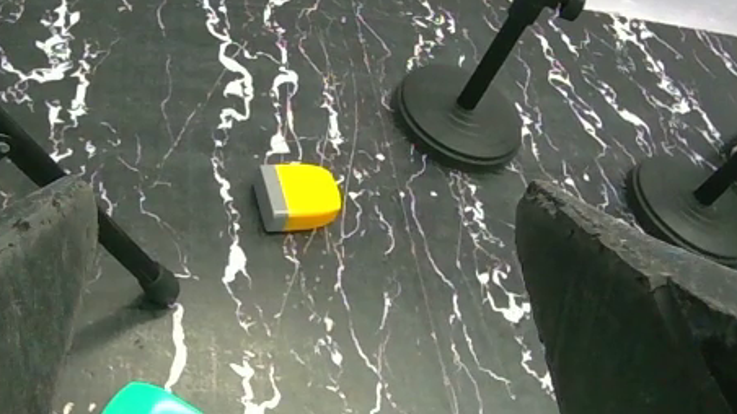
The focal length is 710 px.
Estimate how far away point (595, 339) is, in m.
0.108
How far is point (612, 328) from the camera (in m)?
0.103
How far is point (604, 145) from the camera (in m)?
0.634
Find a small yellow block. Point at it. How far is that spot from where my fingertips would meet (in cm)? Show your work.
Where the fingertips would meet: pixel (303, 195), depth ≈ 14.9 cm
Small yellow block: pixel (295, 186), depth ≈ 46.7 cm
Forward = object depth - fingertip depth = 46.7 - 14.9 = 31.8 cm
Right of the fingertips ≈ -1.0 cm
Down from the fingertips ≈ 3.2 cm
Distance = √(forward² + right² + down²) = √(31.8² + (-1.0)² + 3.2²) = 32.0 cm
